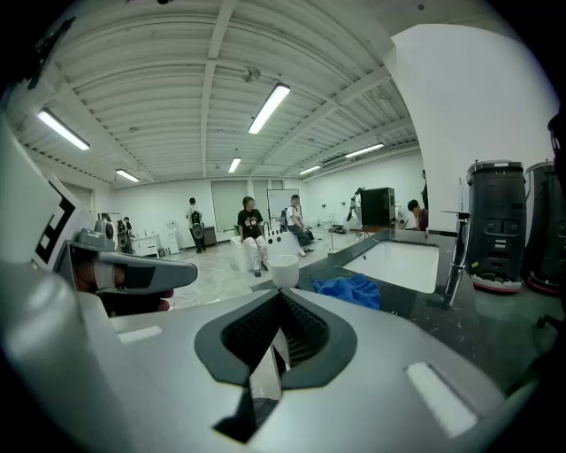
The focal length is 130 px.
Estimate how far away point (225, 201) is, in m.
5.249
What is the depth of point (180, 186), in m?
4.347
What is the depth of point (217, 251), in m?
3.988
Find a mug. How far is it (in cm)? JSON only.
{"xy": [283, 269], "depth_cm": 31.9}
